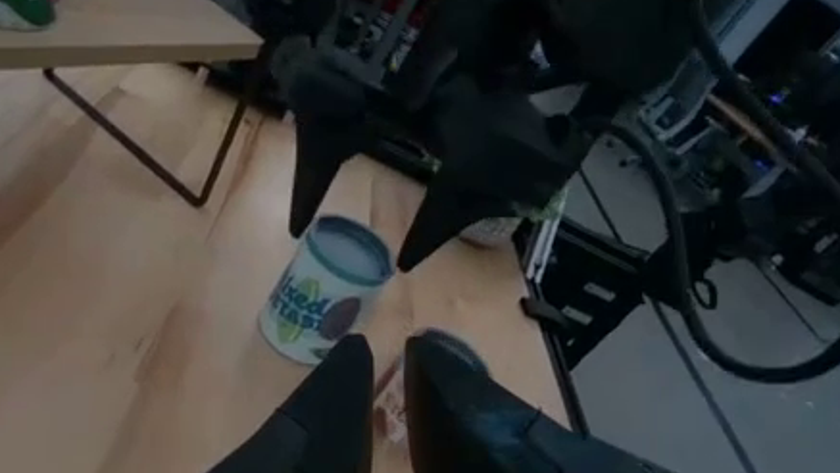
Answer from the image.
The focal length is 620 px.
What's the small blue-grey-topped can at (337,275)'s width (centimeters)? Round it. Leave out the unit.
6
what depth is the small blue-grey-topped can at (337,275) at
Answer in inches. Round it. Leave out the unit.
15
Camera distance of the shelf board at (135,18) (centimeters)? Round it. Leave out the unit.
36
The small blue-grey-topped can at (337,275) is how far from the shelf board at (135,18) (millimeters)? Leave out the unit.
192
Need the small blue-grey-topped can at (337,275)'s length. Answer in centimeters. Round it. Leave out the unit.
10
